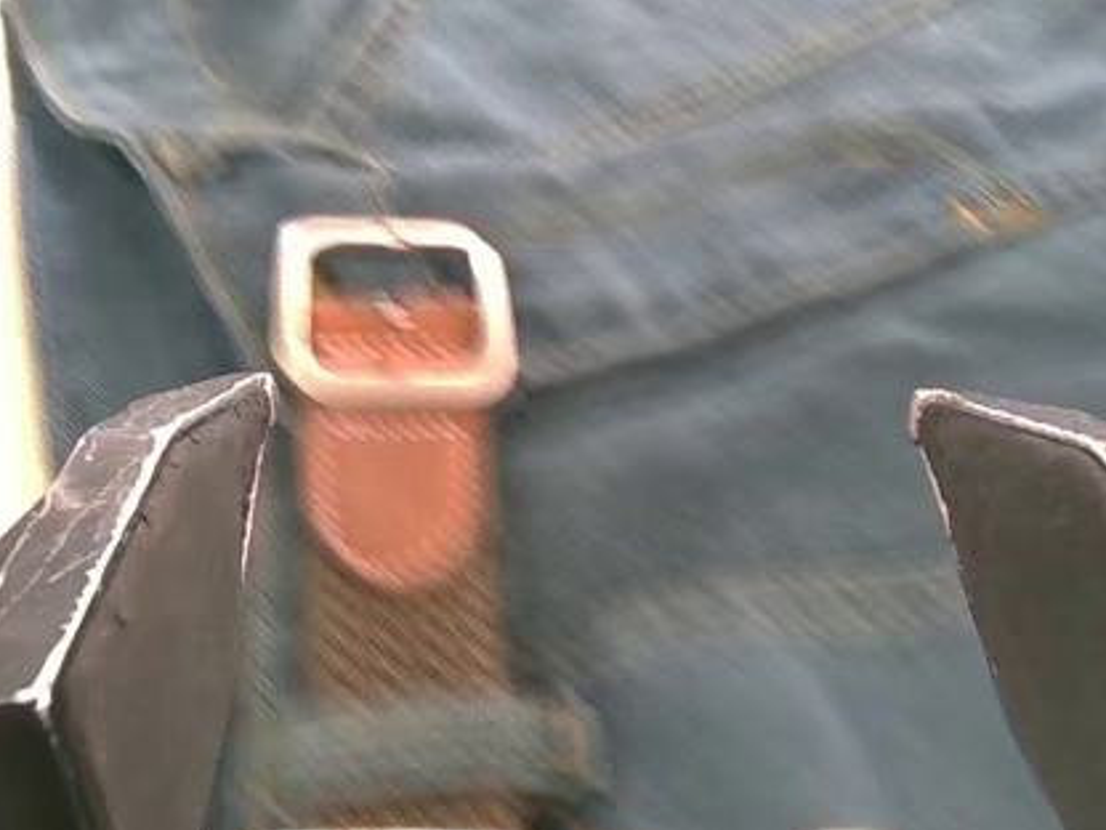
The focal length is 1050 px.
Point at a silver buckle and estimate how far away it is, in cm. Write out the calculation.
Location: (474, 387)
Endpoints: (272, 312), (511, 312)
Apparent span = 511 - 272 = 239 px
Actual span ≈ 4.7 cm
Depth = focal length · actual span / apparent span = 1050 · 4.7 / 239 = 20.6 cm
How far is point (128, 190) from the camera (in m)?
0.253
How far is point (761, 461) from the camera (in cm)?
20.0
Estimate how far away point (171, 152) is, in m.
0.251
